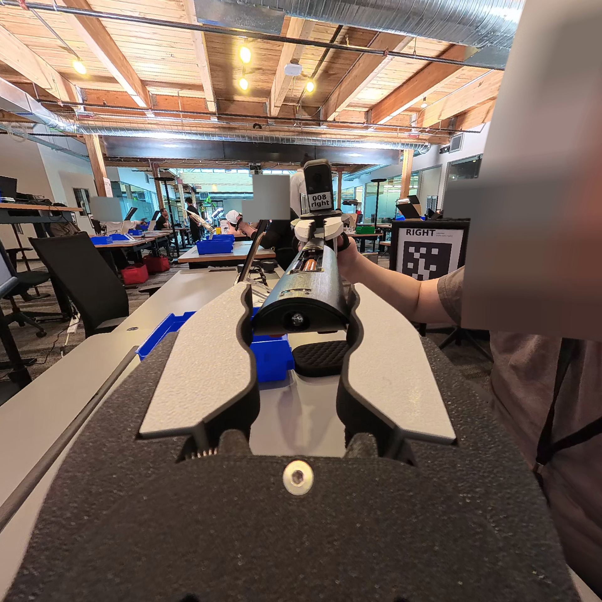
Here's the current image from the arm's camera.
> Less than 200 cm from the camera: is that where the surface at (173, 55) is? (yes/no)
no
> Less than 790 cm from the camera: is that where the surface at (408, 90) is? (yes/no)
yes
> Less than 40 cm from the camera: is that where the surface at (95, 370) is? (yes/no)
no
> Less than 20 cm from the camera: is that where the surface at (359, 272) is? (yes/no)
no
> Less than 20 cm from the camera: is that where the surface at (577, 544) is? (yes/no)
no
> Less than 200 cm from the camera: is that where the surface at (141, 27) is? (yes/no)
no
